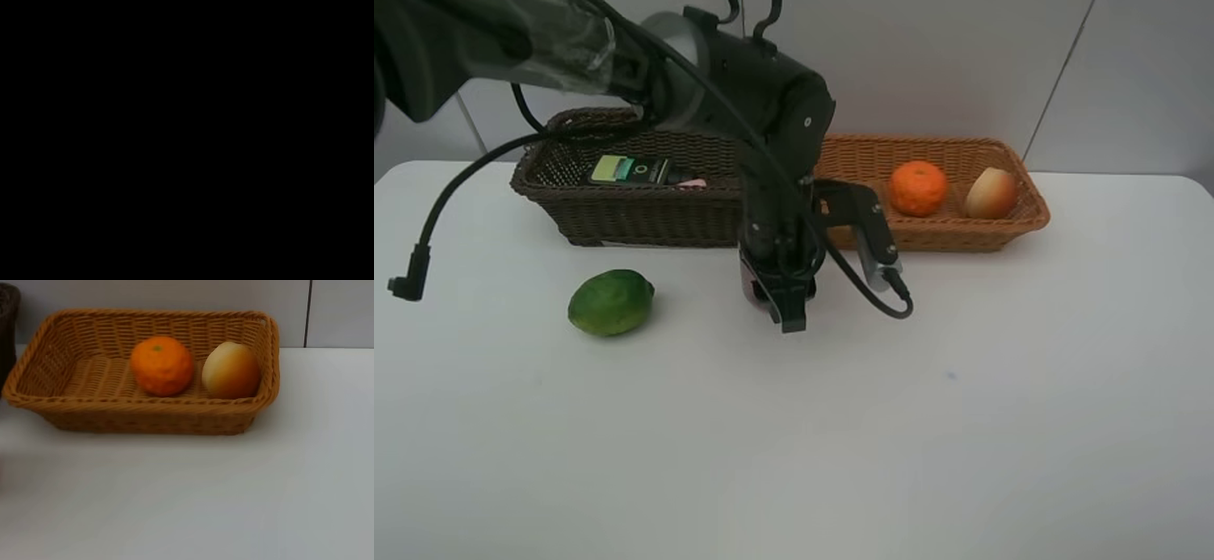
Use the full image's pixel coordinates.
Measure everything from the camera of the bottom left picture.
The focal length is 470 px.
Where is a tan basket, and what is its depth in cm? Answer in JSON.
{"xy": [151, 420], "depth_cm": 52.8}
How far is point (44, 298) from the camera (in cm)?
65.2
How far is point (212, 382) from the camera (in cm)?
53.2
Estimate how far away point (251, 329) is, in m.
0.64
